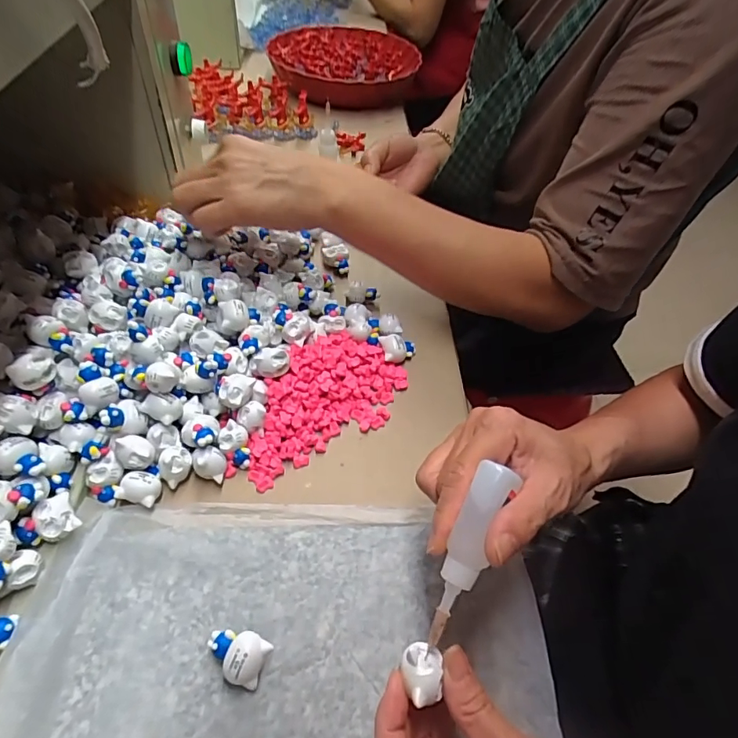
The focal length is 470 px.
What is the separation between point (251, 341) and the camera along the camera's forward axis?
0.375 m

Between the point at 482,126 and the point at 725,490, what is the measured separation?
0.393 metres

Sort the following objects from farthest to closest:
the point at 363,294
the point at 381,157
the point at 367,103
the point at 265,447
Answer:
the point at 367,103 > the point at 381,157 > the point at 363,294 > the point at 265,447

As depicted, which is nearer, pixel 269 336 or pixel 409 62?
pixel 269 336

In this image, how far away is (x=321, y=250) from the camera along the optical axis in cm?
49.6

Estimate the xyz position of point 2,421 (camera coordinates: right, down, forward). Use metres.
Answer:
(-0.226, 0.033, 0.291)

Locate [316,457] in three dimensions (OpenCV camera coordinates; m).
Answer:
(-0.040, 0.068, 0.360)

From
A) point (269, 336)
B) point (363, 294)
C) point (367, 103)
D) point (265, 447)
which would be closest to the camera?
point (265, 447)

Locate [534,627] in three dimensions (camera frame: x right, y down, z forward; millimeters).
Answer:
(103, 160, 293)

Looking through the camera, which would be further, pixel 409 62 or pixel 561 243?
pixel 409 62

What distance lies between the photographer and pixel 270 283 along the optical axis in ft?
1.411

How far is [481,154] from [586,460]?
357 mm

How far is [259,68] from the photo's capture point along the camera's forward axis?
77.3 centimetres

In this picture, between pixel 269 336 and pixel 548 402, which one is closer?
pixel 269 336

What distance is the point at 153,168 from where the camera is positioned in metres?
0.476

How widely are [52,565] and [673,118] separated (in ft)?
1.614

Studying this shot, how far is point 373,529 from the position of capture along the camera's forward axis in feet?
1.078

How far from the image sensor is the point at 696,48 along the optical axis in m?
0.295

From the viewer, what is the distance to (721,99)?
12.08 inches

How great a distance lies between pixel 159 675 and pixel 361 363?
0.248 metres

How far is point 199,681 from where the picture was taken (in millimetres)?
268

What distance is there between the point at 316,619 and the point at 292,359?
0.191 meters

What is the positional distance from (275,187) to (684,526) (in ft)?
1.175
